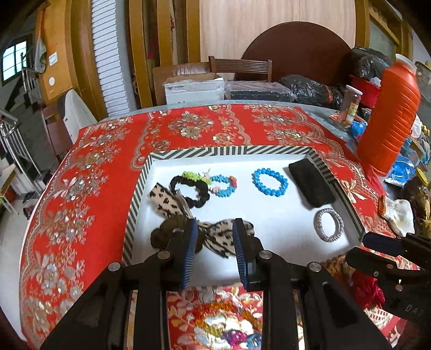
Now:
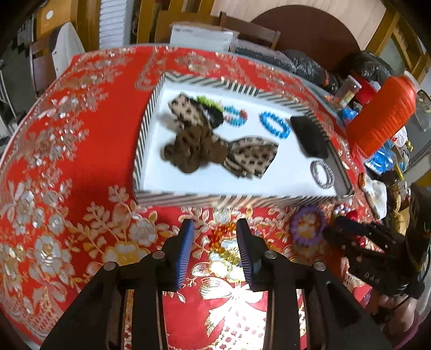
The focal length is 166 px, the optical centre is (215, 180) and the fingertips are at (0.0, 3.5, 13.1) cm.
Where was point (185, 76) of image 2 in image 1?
[170, 151]
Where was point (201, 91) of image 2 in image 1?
[190, 162]
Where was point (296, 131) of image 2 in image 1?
[296, 180]
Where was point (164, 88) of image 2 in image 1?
[154, 166]
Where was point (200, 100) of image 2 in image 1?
[186, 175]
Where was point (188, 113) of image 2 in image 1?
[166, 203]
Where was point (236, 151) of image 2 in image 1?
[216, 235]
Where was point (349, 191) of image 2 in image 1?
[361, 235]
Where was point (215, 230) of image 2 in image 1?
[199, 309]
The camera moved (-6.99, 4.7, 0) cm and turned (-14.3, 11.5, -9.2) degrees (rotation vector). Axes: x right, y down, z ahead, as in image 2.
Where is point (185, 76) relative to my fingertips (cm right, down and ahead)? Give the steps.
Same point in image 1: (170, 151)
Lens distortion: significant, but it mostly cancels in the depth
Without the rotation = (170, 151) rotated by (14.3, -11.5, 9.2) degrees = (136, 90)
Parallax in x = 136 - 185 = -49 px
Pixels from centre = 136 - 215 = -79 px
Depth = (focal length × move right - pixels from centre × move ahead) / parallax = (166 × (-6.99) - (-79) × 0) / (-49) = (-1160.34 - 0) / (-49) = -1160.34 / (-49) = 23.7 cm
Right of the camera ≈ -5.1 cm
Down from the camera ≈ -17.7 cm
From the fingertips = (right, down, depth) - fingertips = (-5.1, -17.7, 23.7) - (0.0, 3.5, 13.1) = (-5.1, -21.2, 10.6) cm
Would the fingertips close on that exact spot? no
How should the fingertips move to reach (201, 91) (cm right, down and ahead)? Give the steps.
Same point in image 1: (190, 162)
Lens distortion: significant, but it mostly cancels in the depth
Without the rotation = (190, 162) rotated by (14.3, -11.5, 9.2) degrees = (159, 109)
Parallax in x = 159 - 201 = -42 px
Pixels from centre = 159 - 215 = -56 px
Depth = (focal length × move right - pixels from centre × move ahead) / parallax = (166 × (-6.99) - (-56) × 0) / (-42) = (-1160.34 - 0) / (-42) = -1160.34 / (-42) = 27.6 cm
Right of the camera ≈ -2.8 cm
Down from the camera ≈ -16.7 cm
From the fingertips = (right, down, depth) - fingertips = (-2.8, -16.7, 27.6) - (0.0, 3.5, 13.1) = (-2.8, -20.2, 14.5) cm
Would the fingertips close on that exact spot? no
